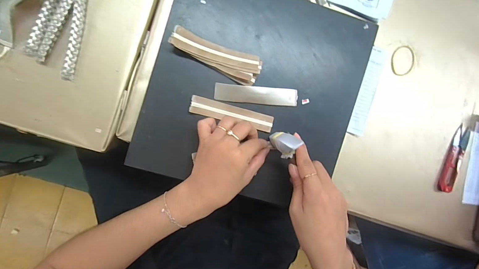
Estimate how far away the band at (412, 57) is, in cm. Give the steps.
Opposite edges: (402, 45), (402, 76)
Real span parallel to the image plane: about 5.2 cm
Span in the image = 76 - 45 = 31 px
Focal length: about 240 px
Distance from the camera = focal length * real span / span in the image = 240 * 5.2 / 31 = 40.3 cm
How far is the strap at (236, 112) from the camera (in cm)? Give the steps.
Opposite edges: (190, 103), (272, 124)
Real span parallel to the image plane: about 12.2 cm
Span in the image = sqrt((272 - 190)^2 + (124 - 103)^2) = 85 px
Distance from the camera = focal length * real span / span in the image = 240 * 12.2 / 85 = 34.4 cm
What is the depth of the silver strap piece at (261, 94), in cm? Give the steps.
Opposite edges: (214, 91), (297, 98)
Real span parallel to the image plane: about 12.1 cm
Span in the image = sqrt((297 - 214)^2 + (98 - 91)^2) = 83 px
Distance from the camera = focal length * real span / span in the image = 240 * 12.1 / 83 = 35.0 cm
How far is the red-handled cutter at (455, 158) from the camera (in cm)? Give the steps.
Opposite edges: (462, 125), (440, 191)
Real span parallel to the image plane: about 12.1 cm
Span in the image = sqrt((462 - 440)^2 + (191 - 125)^2) = 70 px
Distance from the camera = focal length * real span / span in the image = 240 * 12.1 / 70 = 41.5 cm
